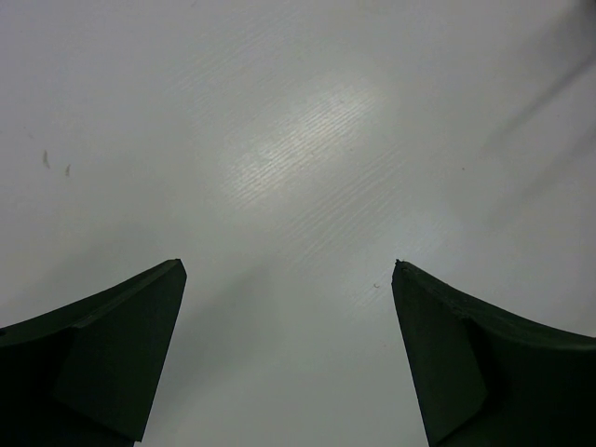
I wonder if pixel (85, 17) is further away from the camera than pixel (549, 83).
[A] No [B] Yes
[A]
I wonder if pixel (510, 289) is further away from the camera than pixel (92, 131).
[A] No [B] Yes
[B]
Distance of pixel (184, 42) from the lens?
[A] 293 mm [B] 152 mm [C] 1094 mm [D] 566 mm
[A]
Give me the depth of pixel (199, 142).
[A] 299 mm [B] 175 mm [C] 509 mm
[A]
